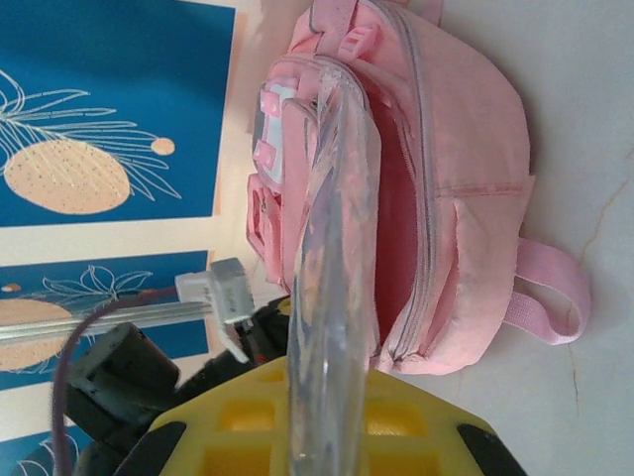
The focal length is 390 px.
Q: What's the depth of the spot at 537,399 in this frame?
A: 264 mm
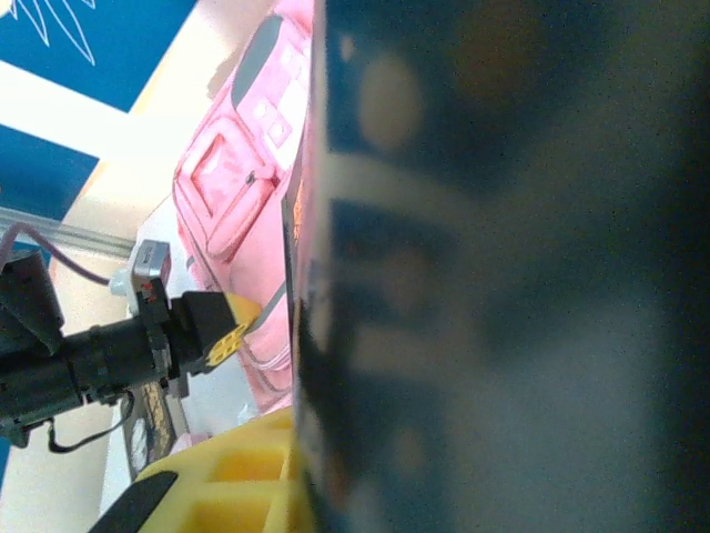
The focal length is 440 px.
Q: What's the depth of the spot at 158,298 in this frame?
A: 360 mm
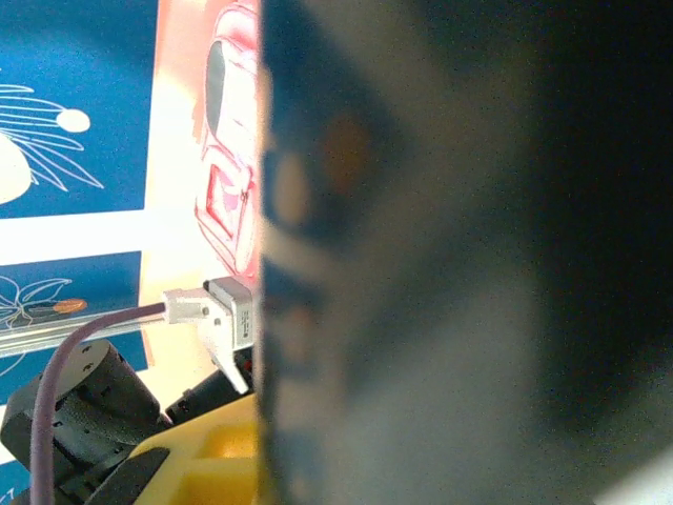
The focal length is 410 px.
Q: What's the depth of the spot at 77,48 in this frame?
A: 438 mm
